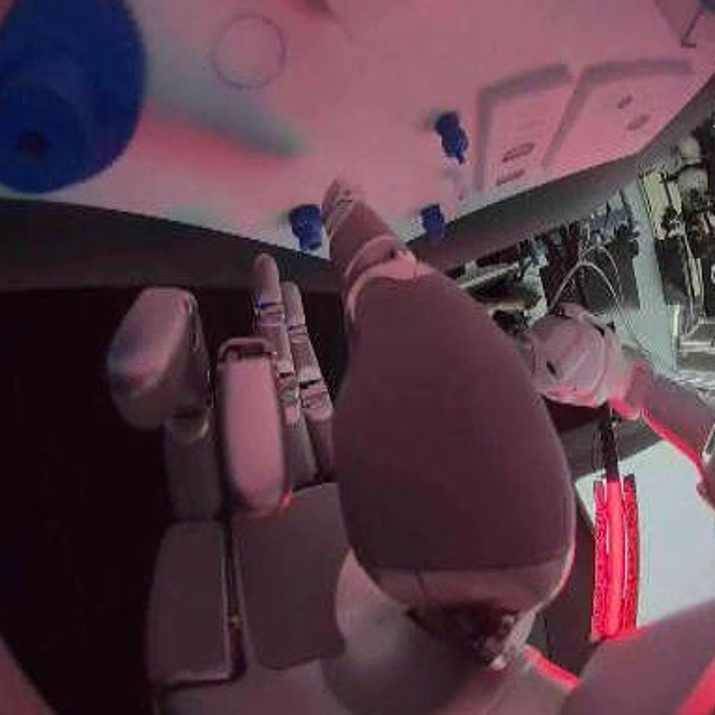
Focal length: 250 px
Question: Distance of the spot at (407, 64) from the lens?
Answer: About 7.3 centimeters

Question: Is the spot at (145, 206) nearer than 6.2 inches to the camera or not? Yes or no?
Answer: Yes

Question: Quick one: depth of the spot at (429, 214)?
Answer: About 21.5 centimeters

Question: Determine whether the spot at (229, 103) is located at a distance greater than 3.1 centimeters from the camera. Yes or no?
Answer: Yes

